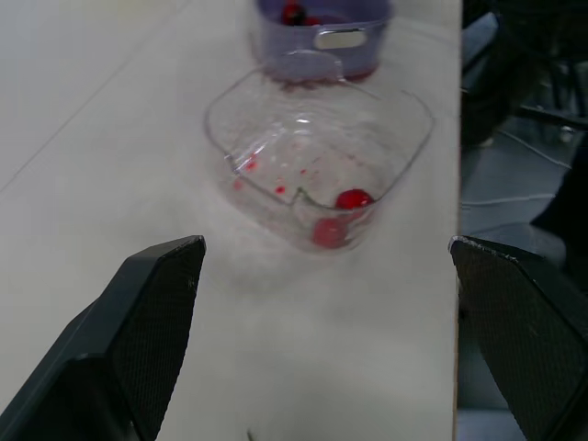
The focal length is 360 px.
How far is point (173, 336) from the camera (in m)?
0.077
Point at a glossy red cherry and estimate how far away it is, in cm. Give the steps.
Location: (356, 197)
Opposite edges: (335, 202), (371, 195)
Span in pixels = √((371 − 335)² + (202 − 195)²) = 37 px
Real span ≈ 3.0 cm
Distance = focal length × real span / span in pixels = 360 × 3.0 / 37 = 29.2 cm
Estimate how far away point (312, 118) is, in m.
0.383
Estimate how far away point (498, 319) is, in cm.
7.9
